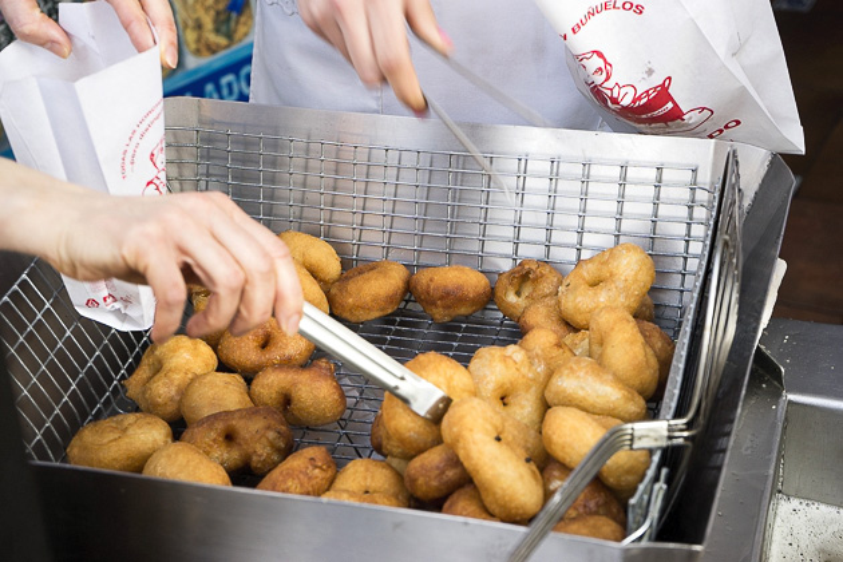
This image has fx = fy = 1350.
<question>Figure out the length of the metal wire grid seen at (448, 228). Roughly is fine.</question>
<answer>45 cm</answer>
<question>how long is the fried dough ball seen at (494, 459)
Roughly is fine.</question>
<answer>8 cm</answer>
